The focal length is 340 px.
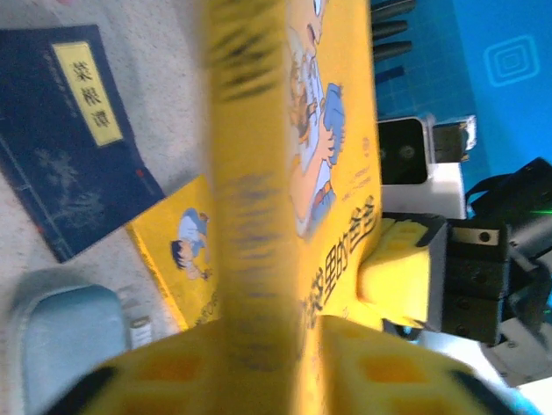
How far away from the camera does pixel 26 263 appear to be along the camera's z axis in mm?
263

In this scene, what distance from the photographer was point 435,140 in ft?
0.657

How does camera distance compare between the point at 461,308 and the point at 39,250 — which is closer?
the point at 461,308

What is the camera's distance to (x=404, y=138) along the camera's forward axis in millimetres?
207

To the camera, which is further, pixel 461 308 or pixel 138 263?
pixel 138 263

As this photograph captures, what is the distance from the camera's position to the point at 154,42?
45.8 cm

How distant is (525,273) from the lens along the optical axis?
25.2cm

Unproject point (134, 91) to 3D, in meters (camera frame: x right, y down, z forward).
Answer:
(-0.169, -0.139, 0.407)

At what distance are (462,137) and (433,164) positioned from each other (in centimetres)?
2.3

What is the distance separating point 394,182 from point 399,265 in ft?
0.273

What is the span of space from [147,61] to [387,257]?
0.417 meters

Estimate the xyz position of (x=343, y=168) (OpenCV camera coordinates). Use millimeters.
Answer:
(25, -15, 127)

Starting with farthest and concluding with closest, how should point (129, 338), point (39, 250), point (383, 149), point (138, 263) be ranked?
point (138, 263) > point (129, 338) > point (39, 250) > point (383, 149)

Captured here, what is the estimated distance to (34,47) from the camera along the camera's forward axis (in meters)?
0.284

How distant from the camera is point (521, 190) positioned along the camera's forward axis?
236 mm

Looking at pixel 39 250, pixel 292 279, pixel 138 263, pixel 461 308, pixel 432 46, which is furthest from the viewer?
pixel 432 46

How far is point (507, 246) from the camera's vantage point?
18.4 centimetres

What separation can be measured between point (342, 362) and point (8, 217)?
29.1 cm

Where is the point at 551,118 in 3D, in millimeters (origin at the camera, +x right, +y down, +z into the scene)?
(474, -153, 580)

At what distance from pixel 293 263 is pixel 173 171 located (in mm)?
404

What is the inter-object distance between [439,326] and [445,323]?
0.025 metres

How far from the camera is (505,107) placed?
0.608m
